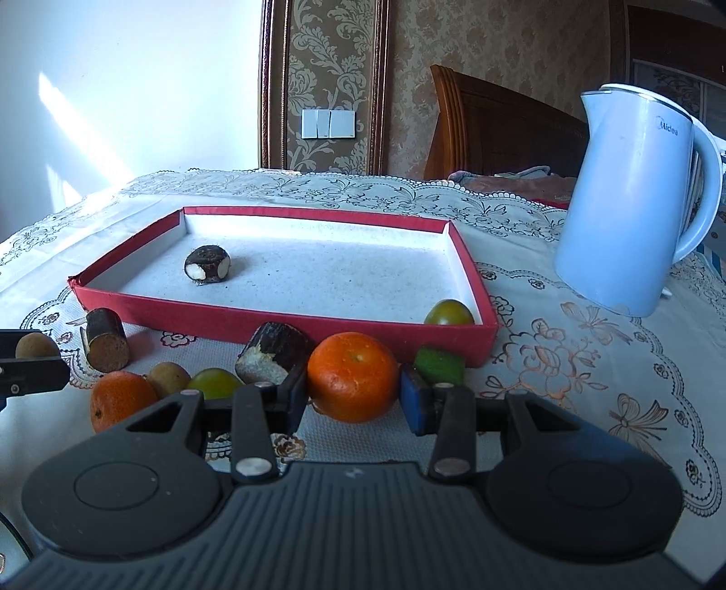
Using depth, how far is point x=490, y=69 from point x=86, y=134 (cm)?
~155.9cm

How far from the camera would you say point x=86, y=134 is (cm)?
66.4cm from the camera.

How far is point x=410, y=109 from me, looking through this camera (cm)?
Roughly 110.7cm.

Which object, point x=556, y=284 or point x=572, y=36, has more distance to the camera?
Point x=572, y=36 lies farther out.

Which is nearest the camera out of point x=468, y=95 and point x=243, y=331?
Point x=243, y=331, I think.

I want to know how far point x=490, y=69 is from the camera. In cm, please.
118.4cm.

